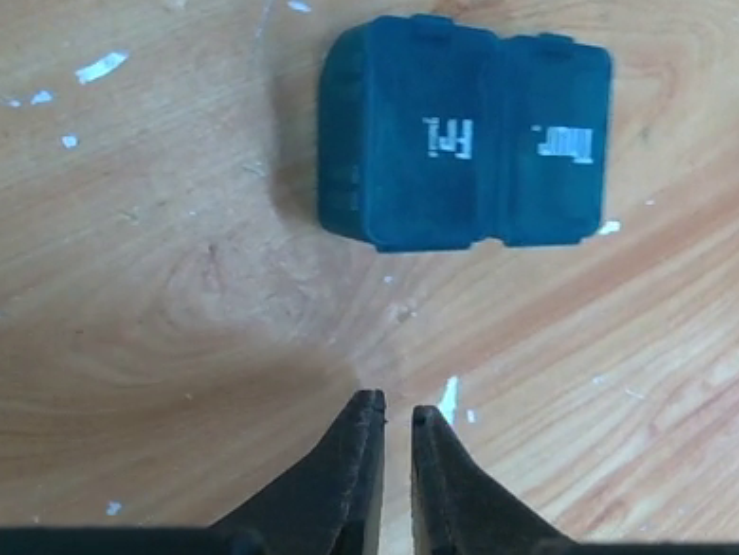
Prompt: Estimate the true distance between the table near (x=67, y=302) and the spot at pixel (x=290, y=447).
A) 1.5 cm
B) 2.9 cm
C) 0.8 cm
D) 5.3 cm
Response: D)

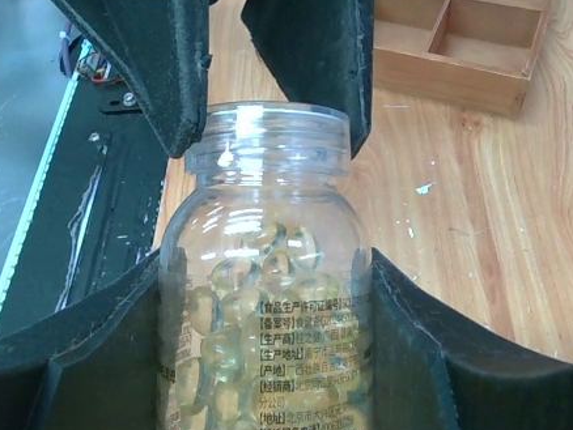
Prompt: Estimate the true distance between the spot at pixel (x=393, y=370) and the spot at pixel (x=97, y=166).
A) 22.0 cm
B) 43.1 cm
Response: B)

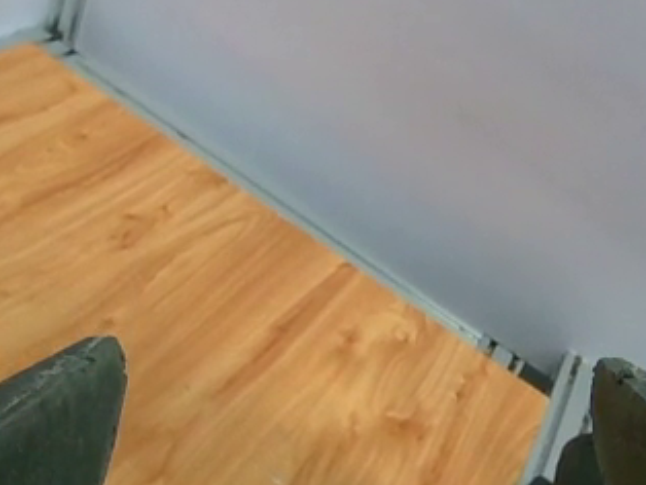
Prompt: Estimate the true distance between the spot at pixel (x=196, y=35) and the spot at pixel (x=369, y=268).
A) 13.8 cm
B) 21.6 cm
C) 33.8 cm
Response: C)

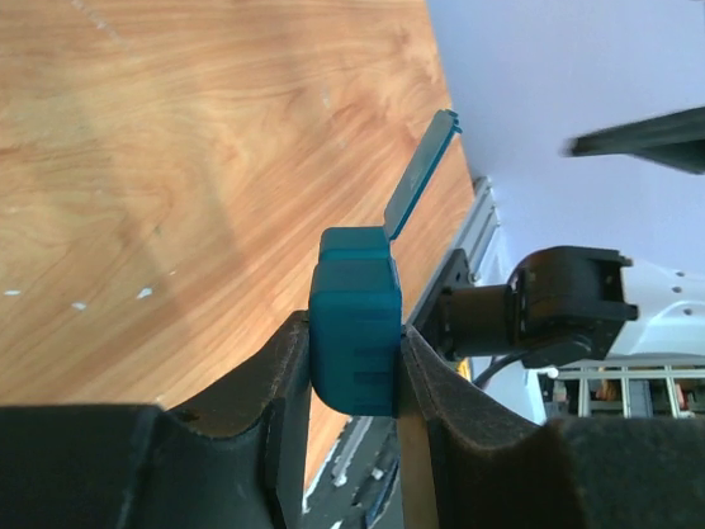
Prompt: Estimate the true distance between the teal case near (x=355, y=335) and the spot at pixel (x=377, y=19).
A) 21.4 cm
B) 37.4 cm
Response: B)

